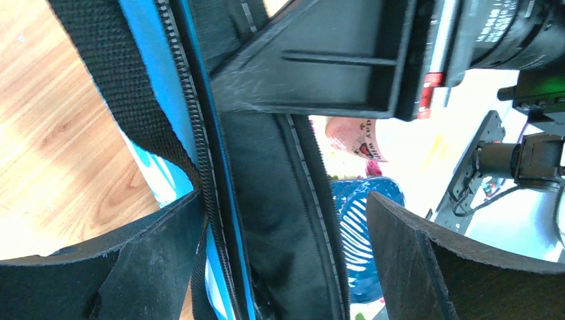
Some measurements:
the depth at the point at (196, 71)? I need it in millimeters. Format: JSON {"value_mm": 108}
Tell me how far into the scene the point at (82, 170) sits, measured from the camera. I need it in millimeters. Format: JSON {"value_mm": 232}
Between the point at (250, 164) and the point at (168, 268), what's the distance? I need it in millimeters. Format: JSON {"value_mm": 52}
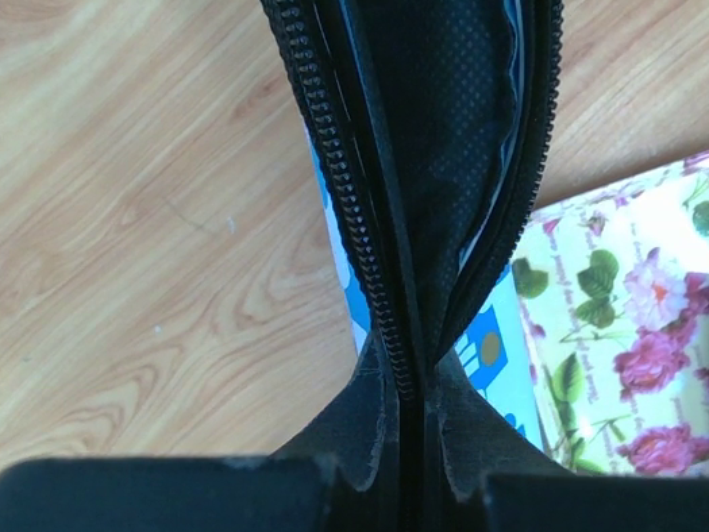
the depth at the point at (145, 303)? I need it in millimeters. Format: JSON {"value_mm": 292}
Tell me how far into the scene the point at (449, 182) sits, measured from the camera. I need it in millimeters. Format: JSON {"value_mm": 103}
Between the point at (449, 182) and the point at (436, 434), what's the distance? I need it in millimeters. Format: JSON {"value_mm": 44}
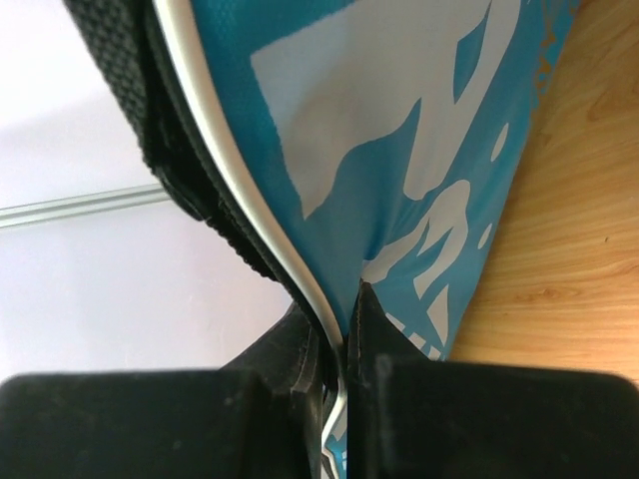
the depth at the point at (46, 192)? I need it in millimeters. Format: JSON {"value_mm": 743}
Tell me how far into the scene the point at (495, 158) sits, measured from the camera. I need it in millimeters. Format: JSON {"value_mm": 196}
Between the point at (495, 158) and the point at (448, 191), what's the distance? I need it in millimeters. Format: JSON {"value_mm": 45}
